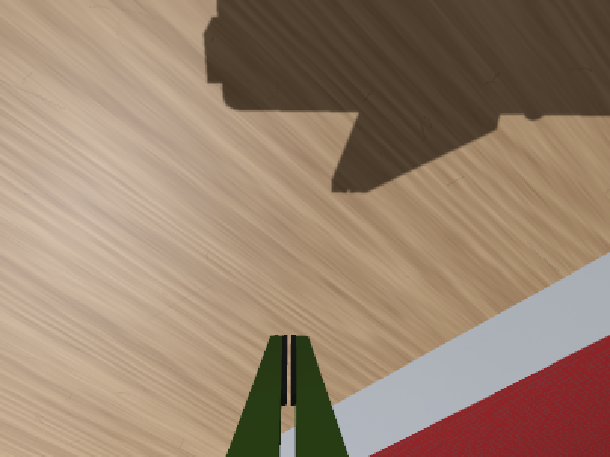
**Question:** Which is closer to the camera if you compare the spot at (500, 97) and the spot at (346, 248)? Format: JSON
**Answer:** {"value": "spot at (500, 97)"}

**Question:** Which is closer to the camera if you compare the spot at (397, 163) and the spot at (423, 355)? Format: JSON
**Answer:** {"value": "spot at (397, 163)"}

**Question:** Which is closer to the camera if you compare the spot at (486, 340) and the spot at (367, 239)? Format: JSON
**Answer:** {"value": "spot at (367, 239)"}

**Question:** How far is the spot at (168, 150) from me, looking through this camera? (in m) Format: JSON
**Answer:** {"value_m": 0.151}

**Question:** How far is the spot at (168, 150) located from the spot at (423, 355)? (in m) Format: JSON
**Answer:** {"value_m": 0.107}

